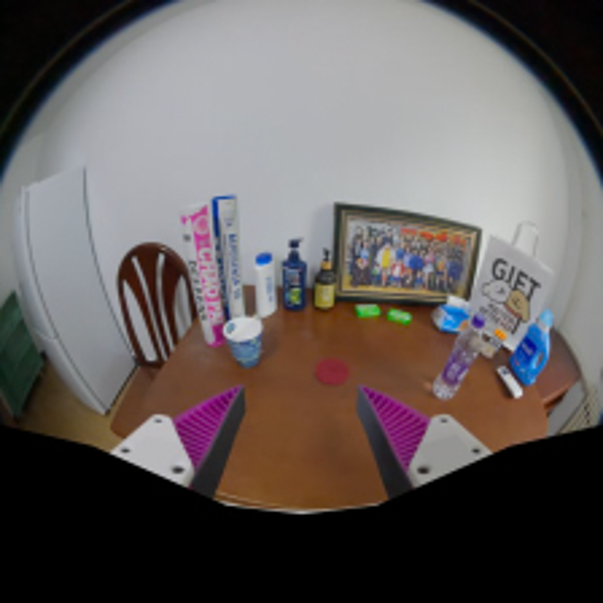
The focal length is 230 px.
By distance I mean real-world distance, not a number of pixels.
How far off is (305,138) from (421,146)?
0.42 meters

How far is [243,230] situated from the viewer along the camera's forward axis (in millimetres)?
834

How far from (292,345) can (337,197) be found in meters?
0.52

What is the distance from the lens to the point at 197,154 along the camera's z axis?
67.7 cm

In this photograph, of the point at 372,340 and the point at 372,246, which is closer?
the point at 372,340

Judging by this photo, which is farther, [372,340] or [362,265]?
[362,265]

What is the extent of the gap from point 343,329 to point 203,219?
0.51 m

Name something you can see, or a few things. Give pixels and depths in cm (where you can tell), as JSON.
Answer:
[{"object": "clear plastic water bottle", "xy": [458, 353]}, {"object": "wooden table", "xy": [297, 432], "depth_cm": 42.3}, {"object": "chair", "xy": [154, 292], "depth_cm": 83.4}, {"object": "blue-and-white cup", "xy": [243, 340], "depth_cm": 49.7}]

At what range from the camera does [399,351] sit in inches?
24.85

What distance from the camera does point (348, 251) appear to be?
792mm

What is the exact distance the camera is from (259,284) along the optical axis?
698 millimetres

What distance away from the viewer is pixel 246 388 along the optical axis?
51.3 cm

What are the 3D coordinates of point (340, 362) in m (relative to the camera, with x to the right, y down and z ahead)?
(0.099, 0.163, 0.599)

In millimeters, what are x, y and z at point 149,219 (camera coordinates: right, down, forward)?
(-656, -345, 802)

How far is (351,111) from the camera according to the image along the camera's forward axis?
0.59 meters

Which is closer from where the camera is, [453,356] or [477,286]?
[453,356]

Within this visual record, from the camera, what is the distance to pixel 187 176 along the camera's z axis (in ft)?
2.35

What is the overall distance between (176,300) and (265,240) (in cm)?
50.1
